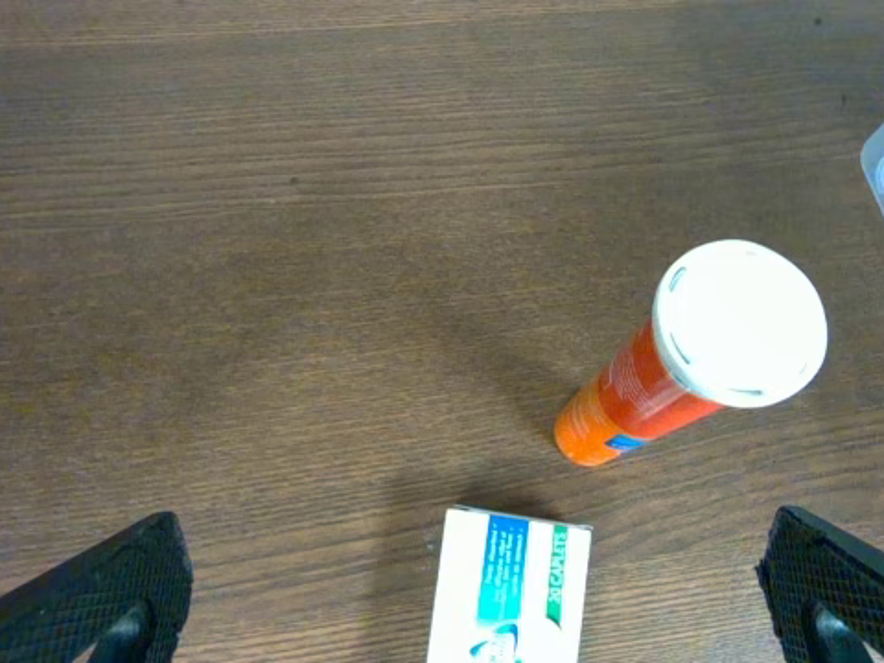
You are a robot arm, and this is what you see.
Q1. Which of the box at (511, 586) and the white cap sits nearer to my fingertips?
A1. The white cap

